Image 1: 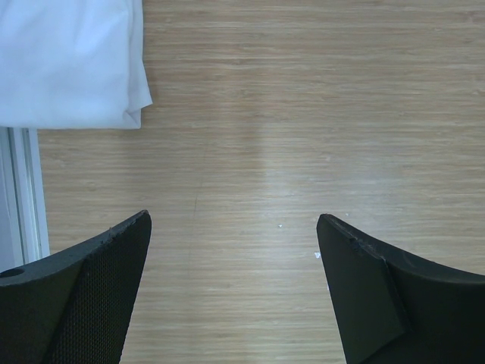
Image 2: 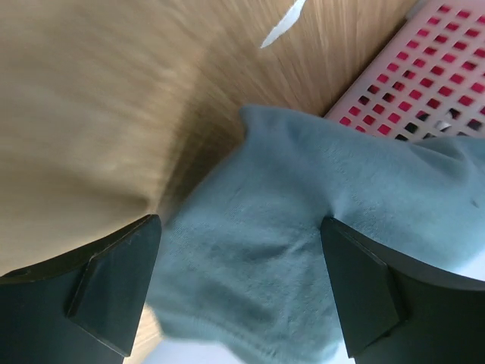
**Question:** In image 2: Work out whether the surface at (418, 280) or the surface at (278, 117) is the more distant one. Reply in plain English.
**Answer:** The surface at (278, 117) is further away.

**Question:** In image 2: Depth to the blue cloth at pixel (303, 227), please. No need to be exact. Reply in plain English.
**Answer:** Approximately 137 mm.

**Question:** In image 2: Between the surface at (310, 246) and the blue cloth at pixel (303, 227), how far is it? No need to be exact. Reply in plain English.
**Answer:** Around 10 mm, point to point.

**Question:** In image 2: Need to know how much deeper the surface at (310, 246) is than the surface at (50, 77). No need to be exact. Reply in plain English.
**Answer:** Approximately 65 mm.

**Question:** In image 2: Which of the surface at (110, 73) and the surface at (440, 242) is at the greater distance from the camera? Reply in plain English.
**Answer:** The surface at (440, 242) sits farther back.

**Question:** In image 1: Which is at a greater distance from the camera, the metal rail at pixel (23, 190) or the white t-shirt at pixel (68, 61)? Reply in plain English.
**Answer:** The metal rail is further.

